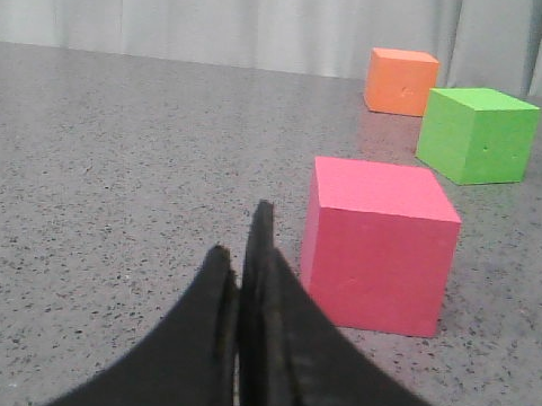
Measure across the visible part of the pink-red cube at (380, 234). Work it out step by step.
Actual span ≈ 8.4 cm
Edge pixels: (367, 330), (391, 164)
Span in the image = √((391 - 367)² + (330 - 164)²) = 168 px
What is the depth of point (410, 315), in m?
0.251
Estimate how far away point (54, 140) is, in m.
0.442
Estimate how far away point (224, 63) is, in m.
0.759
